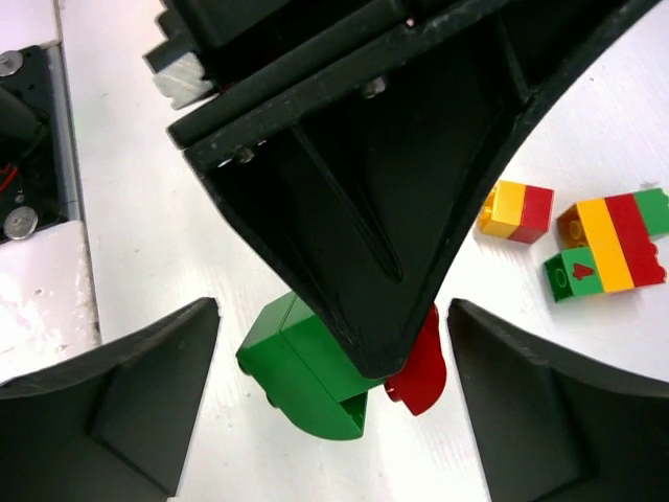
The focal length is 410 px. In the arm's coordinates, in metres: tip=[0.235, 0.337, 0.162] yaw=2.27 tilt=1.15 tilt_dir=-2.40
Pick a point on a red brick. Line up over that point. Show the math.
Red brick: pixel (420, 371)
Going straight down, the gripper lands at: (331, 306)
Offset right in the image ≈ 0.029 m
Offset up in the image ≈ -0.023 m
Image right, in the arm's axes = (cos(yaw), sin(yaw)) = (cos(2.27), sin(2.27)) = (-0.644, 0.765)
Image up, in the arm's axes = (-sin(yaw), cos(yaw)) = (-0.765, -0.644)
Move = offset right × image right + offset up × image up = 0.029 × (-0.644, 0.765) + (-0.023) × (-0.765, -0.644) = (-0.001, 0.037) m
Target = tip + move = (0.235, 0.337) + (-0.001, 0.037) = (0.234, 0.374) m
Distance to move = √((-0.001)² + 0.037²) = 0.037 m
Already lined up (within 0.02 m)? 0.037 ≥ 0.02, so no
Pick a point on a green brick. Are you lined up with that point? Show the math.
Green brick: pixel (303, 371)
Going straight down, the gripper lands at: (331, 306)
Offset right in the image ≈ -0.007 m
Offset up in the image ≈ -0.023 m
Image right, in the arm's axes = (cos(yaw), sin(yaw)) = (cos(2.27), sin(2.27)) = (-0.644, 0.765)
Image up, in the arm's axes = (-sin(yaw), cos(yaw)) = (-0.765, -0.644)
Move = offset right × image right + offset up × image up = -0.007 × (-0.644, 0.765) + (-0.023) × (-0.765, -0.644) = (0.022, 0.009) m
Target = tip + move = (0.235, 0.337) + (0.022, 0.009) = (0.257, 0.346) m
Distance to move = √(0.022² + 0.009²) = 0.024 m
Lined up (within 0.02 m)? 0.024 ≥ 0.02, so no
